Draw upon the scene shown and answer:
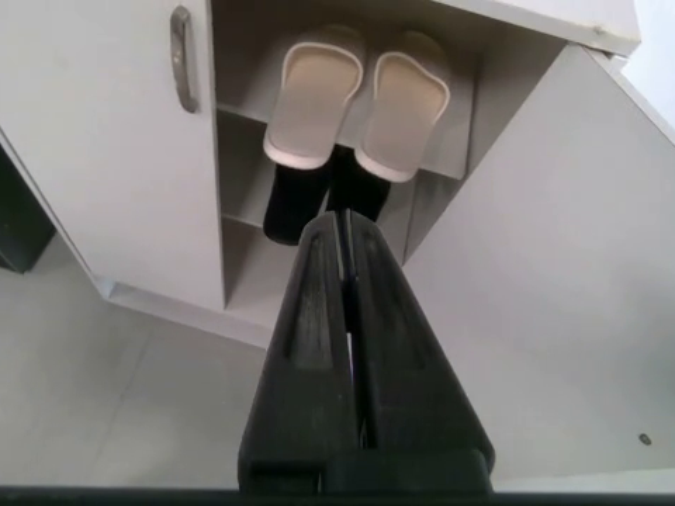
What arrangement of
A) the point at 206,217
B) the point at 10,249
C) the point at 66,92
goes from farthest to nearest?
the point at 10,249 → the point at 206,217 → the point at 66,92

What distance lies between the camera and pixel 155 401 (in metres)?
0.989

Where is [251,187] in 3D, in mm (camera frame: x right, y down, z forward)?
(-151, -114, 792)

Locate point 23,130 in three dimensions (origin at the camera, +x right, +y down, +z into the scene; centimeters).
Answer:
(-38.8, -15.2, 54.2)

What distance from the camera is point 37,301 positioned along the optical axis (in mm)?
1006

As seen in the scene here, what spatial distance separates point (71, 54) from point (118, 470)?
0.837m

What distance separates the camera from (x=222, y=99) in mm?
549

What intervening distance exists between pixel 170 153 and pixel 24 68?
0.166 m

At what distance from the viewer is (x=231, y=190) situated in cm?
78.3

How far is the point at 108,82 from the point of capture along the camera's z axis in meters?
0.450

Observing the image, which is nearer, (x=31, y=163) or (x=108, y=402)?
(x=31, y=163)

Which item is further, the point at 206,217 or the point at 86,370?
the point at 86,370

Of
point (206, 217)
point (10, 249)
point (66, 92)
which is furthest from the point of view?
point (10, 249)

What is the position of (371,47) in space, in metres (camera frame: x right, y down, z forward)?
(0.044, -0.273, 0.613)

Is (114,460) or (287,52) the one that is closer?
(287,52)

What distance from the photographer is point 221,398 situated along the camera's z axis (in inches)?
40.11

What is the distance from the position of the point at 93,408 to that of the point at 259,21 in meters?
0.847

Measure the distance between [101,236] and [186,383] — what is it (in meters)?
0.415

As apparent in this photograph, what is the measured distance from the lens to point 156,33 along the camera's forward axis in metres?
0.392

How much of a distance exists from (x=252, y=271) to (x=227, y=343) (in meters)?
0.187

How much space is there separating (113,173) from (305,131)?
270 millimetres

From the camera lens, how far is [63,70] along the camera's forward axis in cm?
44.6

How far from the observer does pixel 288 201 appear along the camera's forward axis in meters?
0.754
